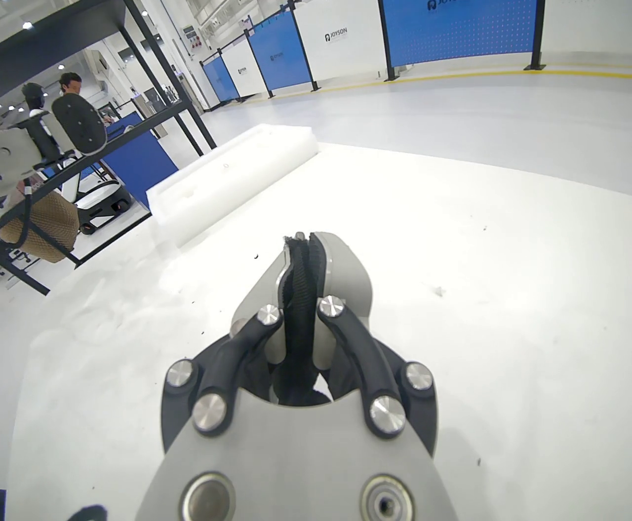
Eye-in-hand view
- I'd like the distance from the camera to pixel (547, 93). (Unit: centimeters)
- about 137.2 centimeters
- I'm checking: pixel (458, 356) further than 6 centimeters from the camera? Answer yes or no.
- yes
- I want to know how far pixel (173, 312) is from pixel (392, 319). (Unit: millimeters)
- about 242 millimeters
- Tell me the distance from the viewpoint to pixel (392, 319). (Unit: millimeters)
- about 183 millimeters
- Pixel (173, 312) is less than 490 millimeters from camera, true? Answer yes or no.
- yes
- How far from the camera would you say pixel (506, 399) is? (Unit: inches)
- about 4.9 inches
